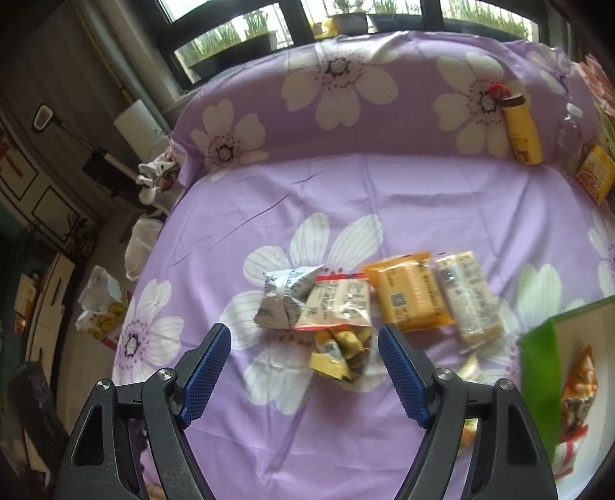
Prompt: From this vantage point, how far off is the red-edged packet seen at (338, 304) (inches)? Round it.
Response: 9 inches.

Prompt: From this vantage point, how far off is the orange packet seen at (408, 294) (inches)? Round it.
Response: 9 inches.

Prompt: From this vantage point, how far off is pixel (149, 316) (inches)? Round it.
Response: 13 inches.

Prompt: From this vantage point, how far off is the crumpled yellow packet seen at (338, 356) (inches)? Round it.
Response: 8 inches.

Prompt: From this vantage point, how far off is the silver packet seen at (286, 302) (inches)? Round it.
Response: 10 inches.

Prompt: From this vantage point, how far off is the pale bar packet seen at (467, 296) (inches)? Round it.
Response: 8 inches.

